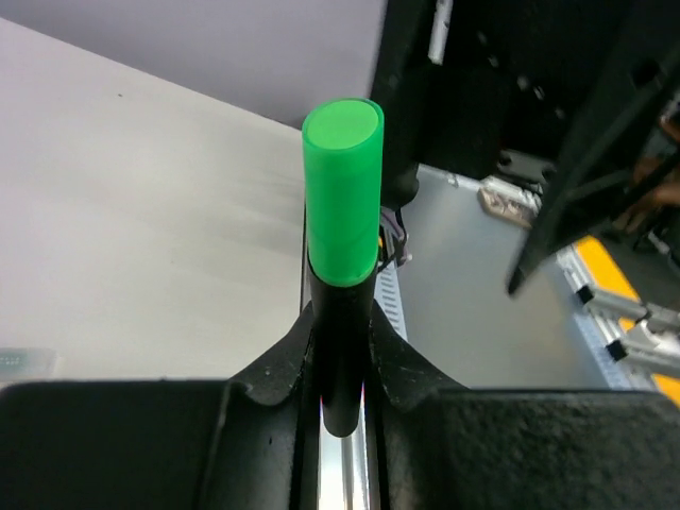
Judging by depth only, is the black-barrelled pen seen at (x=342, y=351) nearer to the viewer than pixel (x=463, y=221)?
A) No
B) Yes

B) Yes

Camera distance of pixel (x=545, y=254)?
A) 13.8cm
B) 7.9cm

A) 13.8cm

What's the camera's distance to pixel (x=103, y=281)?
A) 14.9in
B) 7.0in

A) 14.9in

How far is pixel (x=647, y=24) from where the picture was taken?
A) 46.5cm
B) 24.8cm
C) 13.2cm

C) 13.2cm

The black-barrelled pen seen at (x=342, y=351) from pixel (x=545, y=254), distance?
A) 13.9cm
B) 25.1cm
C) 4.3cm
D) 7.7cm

D) 7.7cm

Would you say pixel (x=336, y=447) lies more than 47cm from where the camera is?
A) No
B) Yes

A) No

